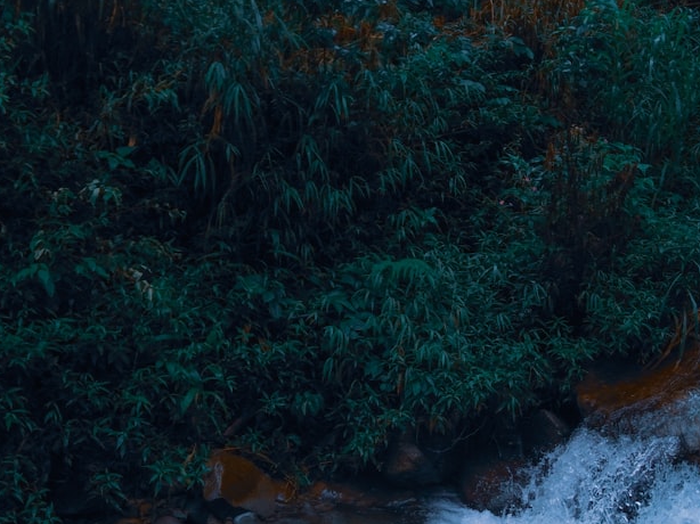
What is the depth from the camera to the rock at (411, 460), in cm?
529.7
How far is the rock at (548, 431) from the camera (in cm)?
540.6
